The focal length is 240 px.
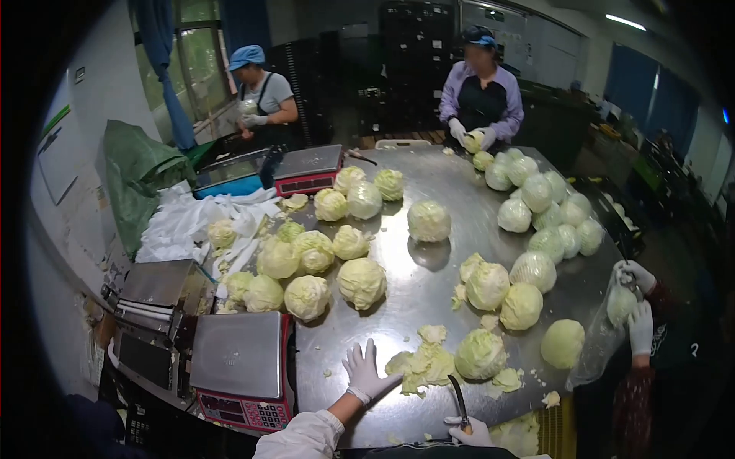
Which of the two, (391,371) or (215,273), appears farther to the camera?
(215,273)

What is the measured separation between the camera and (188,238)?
0.781m

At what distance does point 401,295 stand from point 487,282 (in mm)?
254

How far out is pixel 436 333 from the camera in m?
0.578

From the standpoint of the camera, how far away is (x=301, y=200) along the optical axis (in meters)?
0.985

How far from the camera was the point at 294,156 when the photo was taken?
1087 millimetres

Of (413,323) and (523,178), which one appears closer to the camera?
(413,323)

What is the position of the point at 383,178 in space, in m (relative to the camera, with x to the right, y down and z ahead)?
(-0.031, -0.214, 0.874)

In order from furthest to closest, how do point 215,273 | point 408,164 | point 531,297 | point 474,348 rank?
1. point 408,164
2. point 215,273
3. point 531,297
4. point 474,348

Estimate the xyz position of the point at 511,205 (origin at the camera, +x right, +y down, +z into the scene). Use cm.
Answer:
(44.3, -11.1, 79.1)

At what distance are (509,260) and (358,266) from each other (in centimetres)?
55.0

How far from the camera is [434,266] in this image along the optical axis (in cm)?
74.3

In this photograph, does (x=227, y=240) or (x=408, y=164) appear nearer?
(x=227, y=240)

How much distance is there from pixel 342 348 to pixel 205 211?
0.850 meters

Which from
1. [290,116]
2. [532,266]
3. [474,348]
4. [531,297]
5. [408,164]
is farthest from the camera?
[290,116]

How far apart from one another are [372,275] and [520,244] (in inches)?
24.35

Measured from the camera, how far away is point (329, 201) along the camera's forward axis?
804 millimetres

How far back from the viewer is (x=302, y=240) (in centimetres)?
65.0

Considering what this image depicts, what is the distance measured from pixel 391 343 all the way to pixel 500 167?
2.817ft

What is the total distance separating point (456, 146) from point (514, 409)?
53.66 inches

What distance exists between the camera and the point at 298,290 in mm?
559

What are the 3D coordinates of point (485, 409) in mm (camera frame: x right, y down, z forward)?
(247, 457, 456)

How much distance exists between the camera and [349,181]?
0.925m
